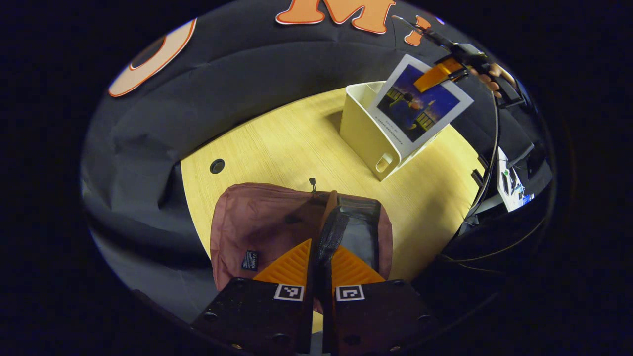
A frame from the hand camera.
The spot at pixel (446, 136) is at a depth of 21.0in.
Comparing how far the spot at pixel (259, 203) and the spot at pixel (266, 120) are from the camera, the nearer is the spot at pixel (259, 203).
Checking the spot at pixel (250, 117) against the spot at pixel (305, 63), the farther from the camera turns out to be the spot at pixel (250, 117).
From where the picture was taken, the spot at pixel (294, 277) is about 3.2in away.
